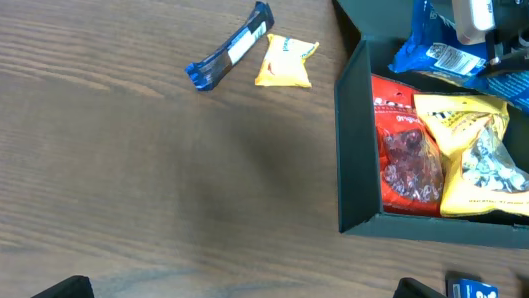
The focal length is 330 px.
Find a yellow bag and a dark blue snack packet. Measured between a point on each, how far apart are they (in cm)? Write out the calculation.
Yellow bag: pixel (283, 73), depth ≈ 36.4 cm
Dark blue snack packet: pixel (205, 71), depth ≈ 35.3 cm
Offset in the image plane ≈ 8.6 cm
Depth offset = 36.4 − 35.3 = 1.1 cm
Total distance = √(offset in the image plane² + depth offset²) = √(8.6² + 1.1²) = 8.7 cm
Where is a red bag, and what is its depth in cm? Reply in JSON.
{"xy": [412, 179], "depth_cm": 31.2}
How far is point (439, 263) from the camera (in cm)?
32.7
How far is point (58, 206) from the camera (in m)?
0.32
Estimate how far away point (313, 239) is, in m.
0.33
